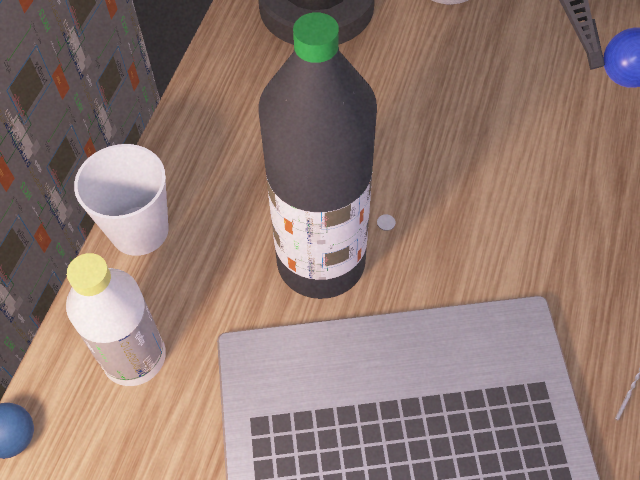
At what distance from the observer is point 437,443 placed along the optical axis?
2.269 ft

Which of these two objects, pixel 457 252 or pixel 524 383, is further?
pixel 457 252

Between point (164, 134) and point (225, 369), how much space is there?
28.9 centimetres

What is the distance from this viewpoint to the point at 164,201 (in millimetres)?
759

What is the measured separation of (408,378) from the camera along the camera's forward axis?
0.723 meters

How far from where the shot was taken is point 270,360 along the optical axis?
2.405 feet

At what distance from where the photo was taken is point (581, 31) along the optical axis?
1.914 feet

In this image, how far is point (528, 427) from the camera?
0.698 meters

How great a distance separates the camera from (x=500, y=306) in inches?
29.82

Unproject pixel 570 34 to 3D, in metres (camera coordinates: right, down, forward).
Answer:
(0.294, -0.241, 0.948)

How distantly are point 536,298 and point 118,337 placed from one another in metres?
0.383

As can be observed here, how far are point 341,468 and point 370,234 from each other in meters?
0.240

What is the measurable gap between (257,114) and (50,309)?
0.303 meters

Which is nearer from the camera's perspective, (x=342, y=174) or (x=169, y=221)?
(x=342, y=174)

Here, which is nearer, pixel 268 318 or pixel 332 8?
pixel 268 318

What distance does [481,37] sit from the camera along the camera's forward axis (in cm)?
94.7

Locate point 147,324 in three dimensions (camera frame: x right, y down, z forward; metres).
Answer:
(-0.145, 0.071, 0.678)
